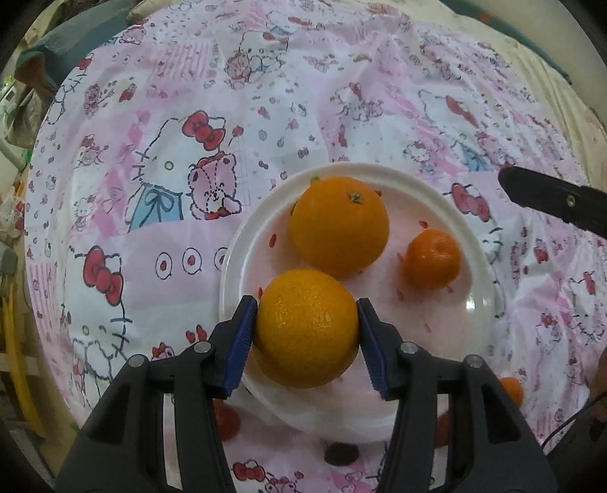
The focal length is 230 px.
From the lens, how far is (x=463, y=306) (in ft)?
0.49

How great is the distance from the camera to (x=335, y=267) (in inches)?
5.56

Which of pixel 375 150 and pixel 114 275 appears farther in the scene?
pixel 375 150

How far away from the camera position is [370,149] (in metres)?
0.20

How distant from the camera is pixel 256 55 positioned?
0.23m

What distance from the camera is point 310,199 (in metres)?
0.14

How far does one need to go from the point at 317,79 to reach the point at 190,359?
11.09 inches

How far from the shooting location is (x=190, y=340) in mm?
132

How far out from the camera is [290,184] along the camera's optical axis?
0.16 m

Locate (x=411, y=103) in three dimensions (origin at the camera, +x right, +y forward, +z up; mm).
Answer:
(132, 230, 174)

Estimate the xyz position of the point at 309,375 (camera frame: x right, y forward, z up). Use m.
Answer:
(0.002, 0.087, -0.055)

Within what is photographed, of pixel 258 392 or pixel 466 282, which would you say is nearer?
pixel 258 392

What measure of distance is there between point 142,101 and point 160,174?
14.1 centimetres

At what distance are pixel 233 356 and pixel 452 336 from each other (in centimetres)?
15.7

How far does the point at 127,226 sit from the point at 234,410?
15.7 cm

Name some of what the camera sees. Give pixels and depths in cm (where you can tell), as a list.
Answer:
- pink Hello Kitty cloth (189, 151): 17.8 cm
- small tangerine (432, 259): 14.0 cm
- dark fruit (341, 454)
- white plate (447, 333): 14.6 cm

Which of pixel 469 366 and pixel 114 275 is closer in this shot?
pixel 469 366

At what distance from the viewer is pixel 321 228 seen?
13.3cm
